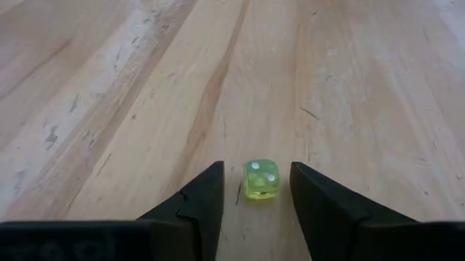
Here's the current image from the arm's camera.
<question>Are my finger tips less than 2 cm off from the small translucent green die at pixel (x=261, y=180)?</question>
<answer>yes</answer>
